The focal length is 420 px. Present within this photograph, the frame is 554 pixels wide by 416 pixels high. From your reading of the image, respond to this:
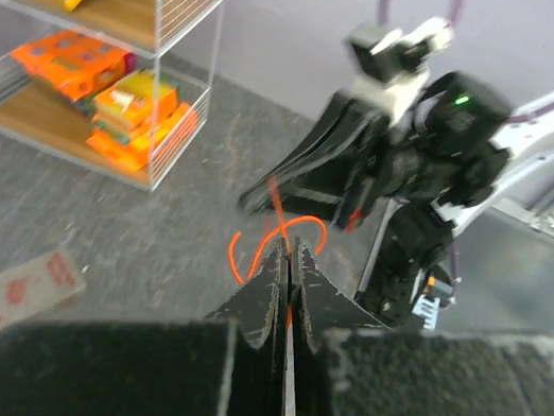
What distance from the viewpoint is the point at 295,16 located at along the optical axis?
2.530ft

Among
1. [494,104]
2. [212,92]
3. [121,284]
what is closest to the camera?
[494,104]

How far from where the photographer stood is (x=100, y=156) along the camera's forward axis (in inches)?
26.46

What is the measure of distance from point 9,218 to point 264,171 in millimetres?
392

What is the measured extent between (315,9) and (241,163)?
0.32m

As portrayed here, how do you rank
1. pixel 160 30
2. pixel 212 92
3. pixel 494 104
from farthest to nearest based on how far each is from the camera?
pixel 212 92
pixel 160 30
pixel 494 104

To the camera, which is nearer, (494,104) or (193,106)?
(494,104)

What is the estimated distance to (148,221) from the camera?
63.4 cm

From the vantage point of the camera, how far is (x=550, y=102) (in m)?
0.45

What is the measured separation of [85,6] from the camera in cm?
49.6

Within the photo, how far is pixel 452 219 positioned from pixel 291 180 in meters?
0.33

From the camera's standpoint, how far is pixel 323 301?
89 millimetres

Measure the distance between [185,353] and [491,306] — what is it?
747 millimetres

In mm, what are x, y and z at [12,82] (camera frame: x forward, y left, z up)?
(726, 457, 218)

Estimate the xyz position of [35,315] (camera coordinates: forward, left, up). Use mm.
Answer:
(498, 280, -125)

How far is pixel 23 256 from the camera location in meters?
0.56

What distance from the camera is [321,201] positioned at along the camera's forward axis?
33.5cm

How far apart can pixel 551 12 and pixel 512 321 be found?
0.50m

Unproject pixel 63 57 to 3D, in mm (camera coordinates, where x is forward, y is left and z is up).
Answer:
(634, 324, 228)

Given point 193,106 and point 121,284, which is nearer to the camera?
point 121,284

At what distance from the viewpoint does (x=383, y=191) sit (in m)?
0.34

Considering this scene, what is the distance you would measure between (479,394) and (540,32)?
0.80m

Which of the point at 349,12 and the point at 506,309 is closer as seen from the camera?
the point at 506,309
